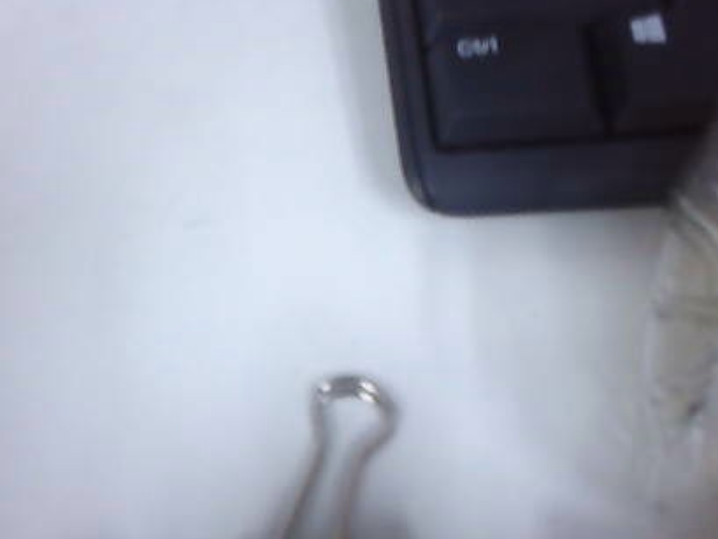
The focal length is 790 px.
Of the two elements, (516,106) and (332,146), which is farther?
(332,146)

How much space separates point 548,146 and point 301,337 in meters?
0.053

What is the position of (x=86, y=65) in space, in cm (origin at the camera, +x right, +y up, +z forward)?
(-5.5, 4.2, 16.8)

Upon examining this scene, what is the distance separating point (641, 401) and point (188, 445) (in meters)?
0.075

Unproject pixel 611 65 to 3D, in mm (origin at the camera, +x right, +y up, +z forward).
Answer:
(42, 33, 131)

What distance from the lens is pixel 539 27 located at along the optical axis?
13.4 centimetres

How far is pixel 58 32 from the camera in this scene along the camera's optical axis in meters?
0.172

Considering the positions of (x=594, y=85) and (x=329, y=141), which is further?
(x=329, y=141)

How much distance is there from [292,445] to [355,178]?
52mm

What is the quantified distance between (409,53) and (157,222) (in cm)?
5.6

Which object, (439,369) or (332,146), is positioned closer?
(439,369)

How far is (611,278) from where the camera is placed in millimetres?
139

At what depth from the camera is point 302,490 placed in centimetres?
12.8

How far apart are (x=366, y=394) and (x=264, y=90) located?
0.067 m

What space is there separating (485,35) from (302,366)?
64mm

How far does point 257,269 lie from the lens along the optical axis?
0.477ft

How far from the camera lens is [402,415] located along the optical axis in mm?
132

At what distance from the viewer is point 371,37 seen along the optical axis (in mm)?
165

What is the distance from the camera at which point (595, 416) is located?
0.129m

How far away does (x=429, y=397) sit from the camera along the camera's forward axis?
133 millimetres

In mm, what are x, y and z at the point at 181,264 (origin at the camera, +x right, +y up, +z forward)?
(-32, 1, 147)
